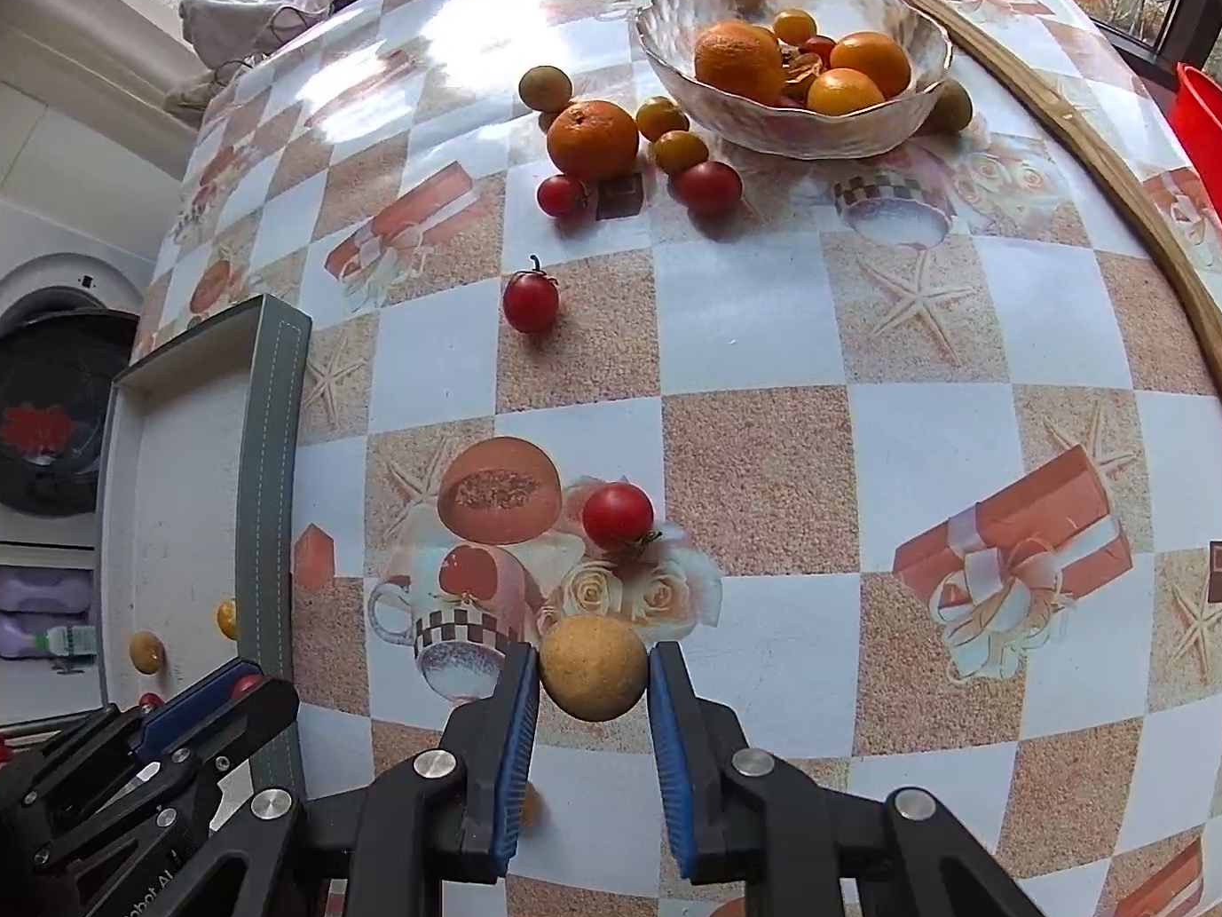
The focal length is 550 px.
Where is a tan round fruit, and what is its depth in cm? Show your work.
Location: (591, 656)
Opposite edges: (593, 615), (593, 721)
Size in the image = 721 - 615 = 106 px
True size: about 2.3 cm
Depth = focal length * true size / size in the image = 550 * 2.3 / 106 = 11.9 cm
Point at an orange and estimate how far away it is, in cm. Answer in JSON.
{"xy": [591, 139], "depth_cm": 17.6}
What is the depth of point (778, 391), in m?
0.176
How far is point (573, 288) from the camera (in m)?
0.204
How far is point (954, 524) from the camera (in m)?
0.153
